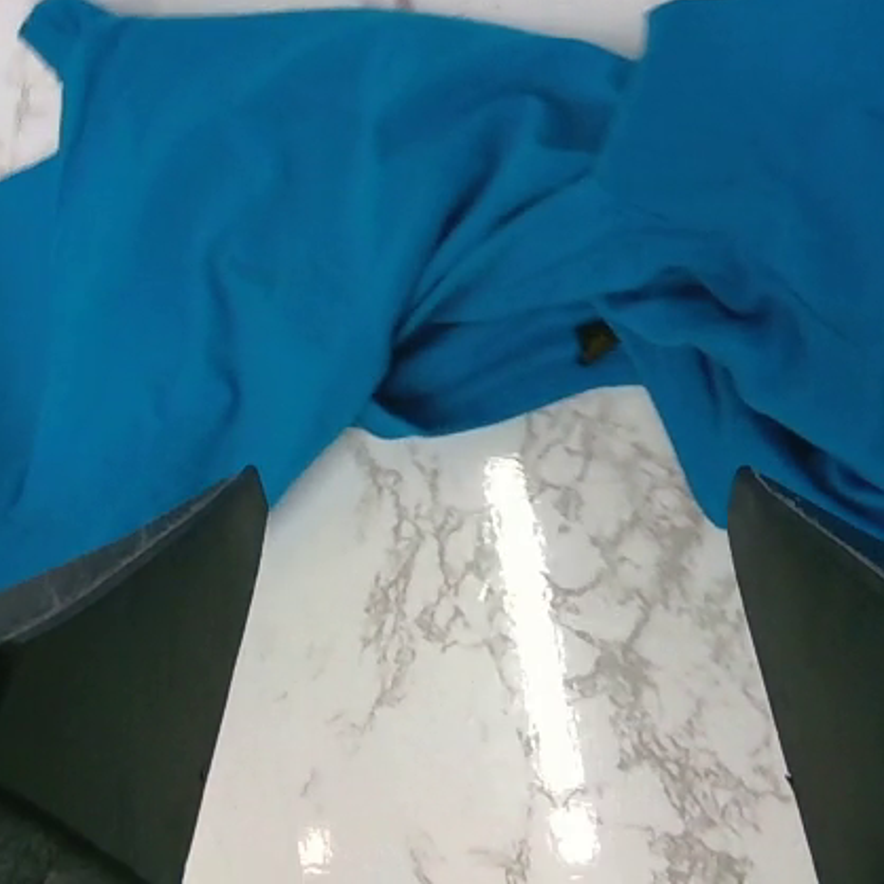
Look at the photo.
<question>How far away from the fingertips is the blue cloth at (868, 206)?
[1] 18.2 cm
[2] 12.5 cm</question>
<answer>1</answer>
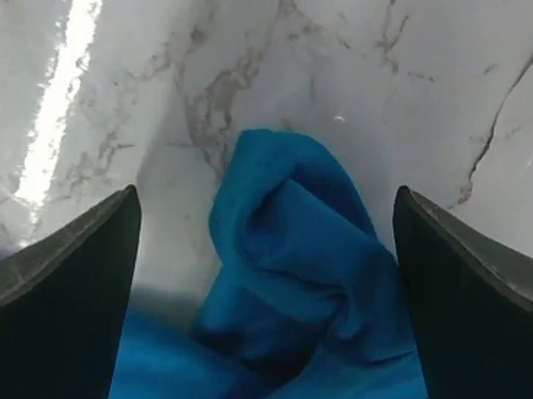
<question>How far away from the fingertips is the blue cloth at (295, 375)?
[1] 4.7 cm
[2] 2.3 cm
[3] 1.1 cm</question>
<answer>1</answer>
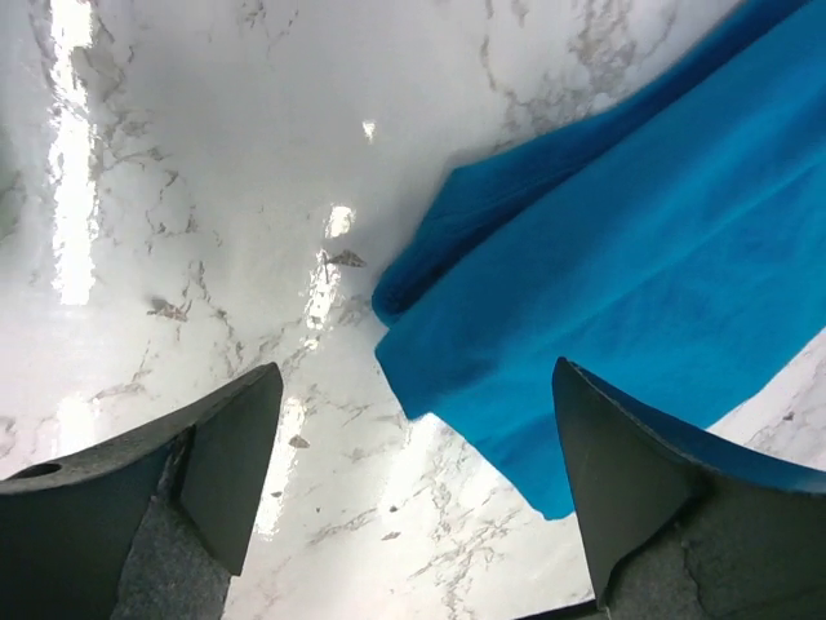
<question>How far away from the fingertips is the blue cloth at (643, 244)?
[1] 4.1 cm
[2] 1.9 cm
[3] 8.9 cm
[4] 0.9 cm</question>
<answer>3</answer>
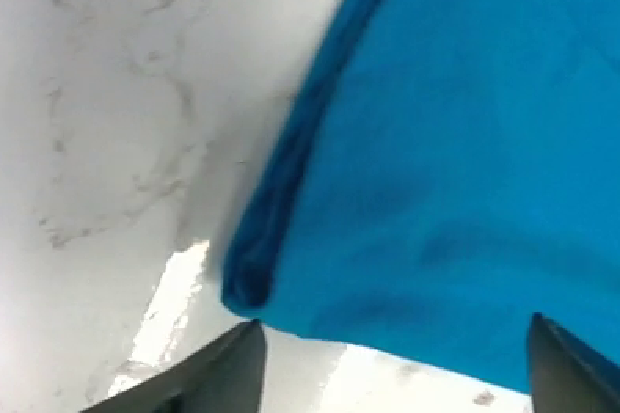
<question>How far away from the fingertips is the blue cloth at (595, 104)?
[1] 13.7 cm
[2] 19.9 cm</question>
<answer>1</answer>
